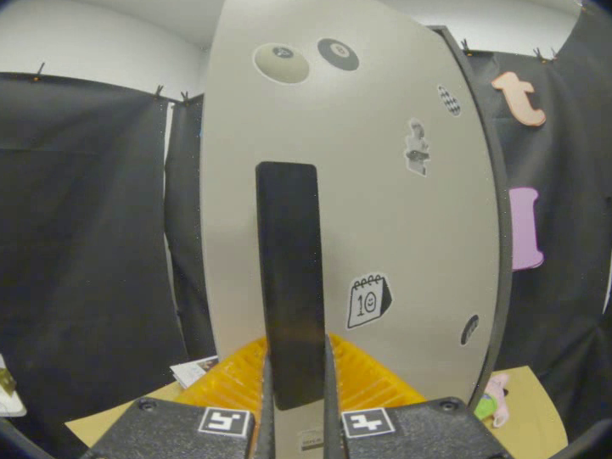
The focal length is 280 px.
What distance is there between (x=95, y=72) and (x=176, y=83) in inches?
26.70

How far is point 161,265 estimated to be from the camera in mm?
1110

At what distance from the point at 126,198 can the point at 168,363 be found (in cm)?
88.3

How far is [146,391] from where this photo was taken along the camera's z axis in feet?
2.962

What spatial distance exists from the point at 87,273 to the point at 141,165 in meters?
0.591

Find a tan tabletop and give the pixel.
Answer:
(535, 421)

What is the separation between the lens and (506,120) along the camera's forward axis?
0.750m

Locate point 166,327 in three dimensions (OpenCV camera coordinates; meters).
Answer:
(-0.626, 0.503, 1.073)

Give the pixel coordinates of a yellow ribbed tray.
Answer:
(369, 378)

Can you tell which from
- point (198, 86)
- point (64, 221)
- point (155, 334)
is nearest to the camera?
point (64, 221)

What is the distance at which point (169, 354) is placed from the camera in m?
1.051

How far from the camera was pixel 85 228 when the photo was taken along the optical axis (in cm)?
84.5

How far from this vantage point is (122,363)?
0.859 m

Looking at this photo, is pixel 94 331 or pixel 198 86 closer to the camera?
pixel 94 331

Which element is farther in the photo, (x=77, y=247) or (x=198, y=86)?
(x=198, y=86)

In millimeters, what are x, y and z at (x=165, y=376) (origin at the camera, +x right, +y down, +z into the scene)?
(-650, 785, 1007)

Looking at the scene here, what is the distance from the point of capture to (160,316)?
1061mm

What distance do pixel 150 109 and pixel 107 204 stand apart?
59.8 centimetres

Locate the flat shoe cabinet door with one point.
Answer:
(373, 200)

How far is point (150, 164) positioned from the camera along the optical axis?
1.110 metres
